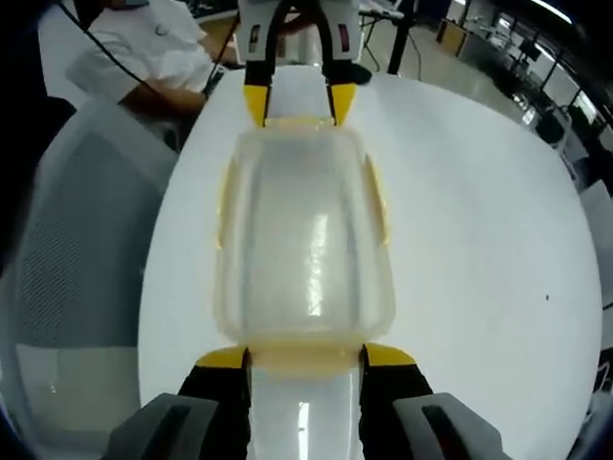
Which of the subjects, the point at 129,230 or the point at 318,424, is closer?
the point at 318,424

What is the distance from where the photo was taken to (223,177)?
258mm

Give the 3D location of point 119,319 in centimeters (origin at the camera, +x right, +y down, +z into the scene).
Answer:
(-22.4, 10.4, 17.9)

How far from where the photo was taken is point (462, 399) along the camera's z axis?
0.491 ft

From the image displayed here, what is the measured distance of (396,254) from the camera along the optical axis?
221 millimetres

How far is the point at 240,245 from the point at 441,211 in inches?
9.36

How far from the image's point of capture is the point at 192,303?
19.7 centimetres

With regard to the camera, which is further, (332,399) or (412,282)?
(412,282)

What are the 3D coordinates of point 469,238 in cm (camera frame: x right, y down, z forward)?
(20.9, 0.8, 23.1)

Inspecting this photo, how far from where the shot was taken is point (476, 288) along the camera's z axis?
0.670 ft

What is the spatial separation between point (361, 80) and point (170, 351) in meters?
0.513

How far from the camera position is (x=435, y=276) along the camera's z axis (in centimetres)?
21.1

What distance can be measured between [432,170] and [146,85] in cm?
69.9

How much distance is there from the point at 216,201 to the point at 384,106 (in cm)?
31.2

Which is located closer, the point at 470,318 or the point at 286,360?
the point at 286,360

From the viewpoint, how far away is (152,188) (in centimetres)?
25.1

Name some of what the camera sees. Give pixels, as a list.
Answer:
- white shirt [142, 55]
- chair [68, 265]

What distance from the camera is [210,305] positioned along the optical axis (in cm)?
19.7
